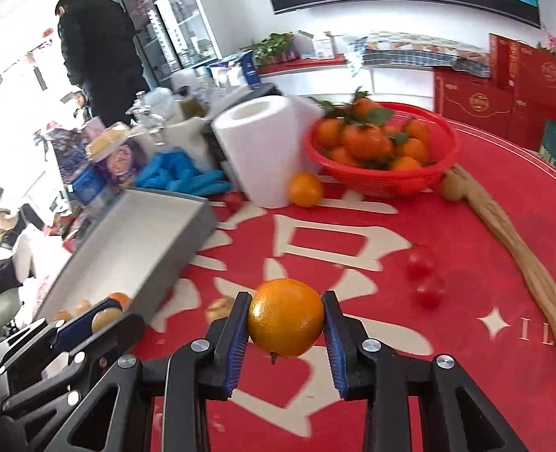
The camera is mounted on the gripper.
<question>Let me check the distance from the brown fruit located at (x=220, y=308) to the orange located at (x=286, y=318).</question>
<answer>9.1 centimetres</answer>
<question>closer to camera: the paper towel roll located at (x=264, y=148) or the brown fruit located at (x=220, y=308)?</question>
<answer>the brown fruit</answer>
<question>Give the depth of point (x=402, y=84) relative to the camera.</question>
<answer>110.7 centimetres</answer>
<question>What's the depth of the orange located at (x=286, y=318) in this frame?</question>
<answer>9.3 centimetres</answer>
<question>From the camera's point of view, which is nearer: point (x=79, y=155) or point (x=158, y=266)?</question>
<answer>point (x=158, y=266)</answer>
